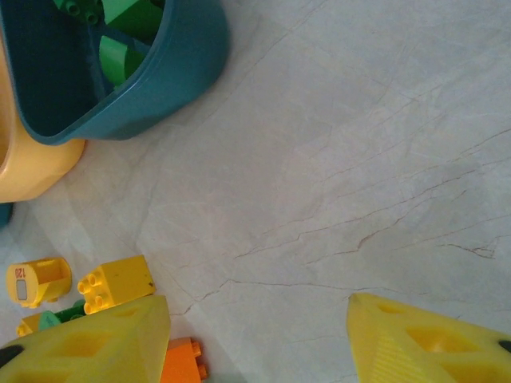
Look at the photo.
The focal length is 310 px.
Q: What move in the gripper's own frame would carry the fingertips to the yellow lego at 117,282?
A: 0.099 m left, then 0.086 m down, then 0.106 m forward
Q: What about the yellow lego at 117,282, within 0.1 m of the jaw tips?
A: No
